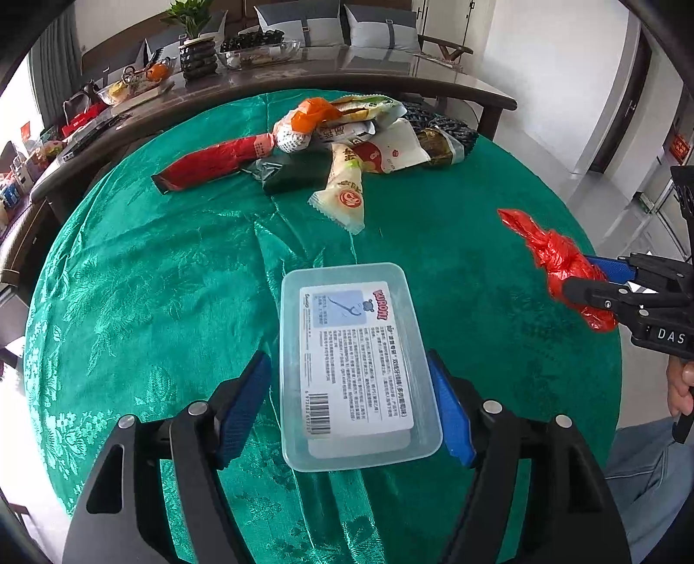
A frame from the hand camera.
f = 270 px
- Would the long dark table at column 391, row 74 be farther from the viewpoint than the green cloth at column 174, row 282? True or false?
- True
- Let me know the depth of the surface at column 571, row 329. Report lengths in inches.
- 6.0in
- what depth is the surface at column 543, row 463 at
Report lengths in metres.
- 0.052m
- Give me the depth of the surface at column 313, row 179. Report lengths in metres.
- 0.202m
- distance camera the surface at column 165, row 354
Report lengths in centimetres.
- 12.7cm
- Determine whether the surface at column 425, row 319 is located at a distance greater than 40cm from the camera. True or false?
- False
